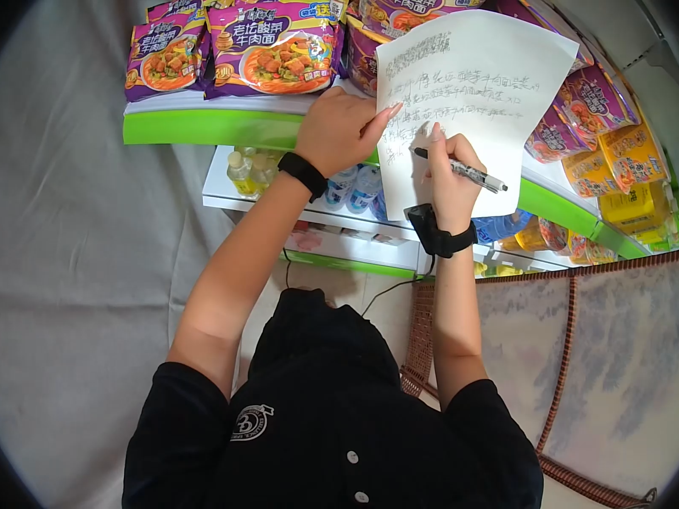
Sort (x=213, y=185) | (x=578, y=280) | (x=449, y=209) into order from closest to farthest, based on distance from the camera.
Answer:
(x=449, y=209)
(x=578, y=280)
(x=213, y=185)

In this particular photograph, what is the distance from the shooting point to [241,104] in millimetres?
276

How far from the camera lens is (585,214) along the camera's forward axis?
36.0cm

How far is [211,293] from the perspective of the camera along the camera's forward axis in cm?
24.2

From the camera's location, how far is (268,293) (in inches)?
52.24

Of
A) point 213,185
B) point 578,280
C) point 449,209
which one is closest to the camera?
point 449,209

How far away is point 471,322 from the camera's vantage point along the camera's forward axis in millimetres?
323

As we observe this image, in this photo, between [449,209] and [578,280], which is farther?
[578,280]

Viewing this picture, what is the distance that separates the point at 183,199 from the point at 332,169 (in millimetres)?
504

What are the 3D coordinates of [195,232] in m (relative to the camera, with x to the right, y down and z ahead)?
(-0.410, -0.059, 0.660)

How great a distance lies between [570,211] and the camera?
0.371 meters

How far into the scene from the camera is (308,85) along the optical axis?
251mm

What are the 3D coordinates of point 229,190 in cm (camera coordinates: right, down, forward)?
(-32.9, -19.0, 71.2)

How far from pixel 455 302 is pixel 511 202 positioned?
183 millimetres

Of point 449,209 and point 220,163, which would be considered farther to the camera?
point 220,163

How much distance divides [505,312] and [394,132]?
0.674 meters

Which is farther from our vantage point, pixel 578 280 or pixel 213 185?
pixel 213 185

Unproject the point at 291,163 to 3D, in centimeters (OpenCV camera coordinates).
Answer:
(-5.3, -10.0, 27.2)

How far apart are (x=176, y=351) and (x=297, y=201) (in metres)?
0.203

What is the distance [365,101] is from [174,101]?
0.258 metres

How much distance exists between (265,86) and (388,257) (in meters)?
1.074

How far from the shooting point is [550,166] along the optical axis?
32.6cm

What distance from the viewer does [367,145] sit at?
25.6 centimetres
